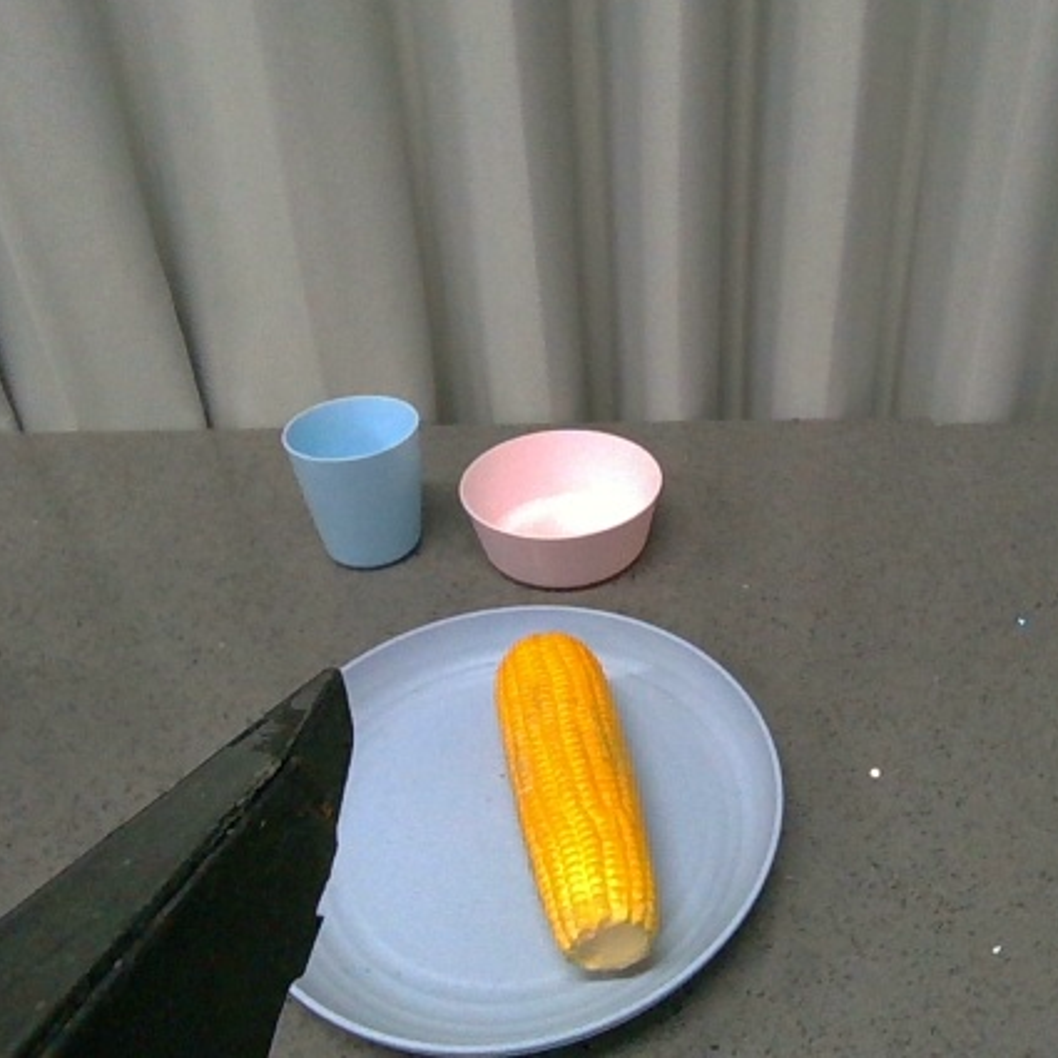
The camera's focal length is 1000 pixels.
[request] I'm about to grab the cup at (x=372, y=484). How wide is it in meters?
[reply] About 0.069 meters.
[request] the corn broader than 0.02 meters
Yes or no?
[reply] Yes.
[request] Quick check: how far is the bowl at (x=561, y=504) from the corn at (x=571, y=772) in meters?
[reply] About 0.271 meters.
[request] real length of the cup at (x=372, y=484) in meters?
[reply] About 0.105 meters.
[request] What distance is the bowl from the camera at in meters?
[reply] About 0.637 meters.
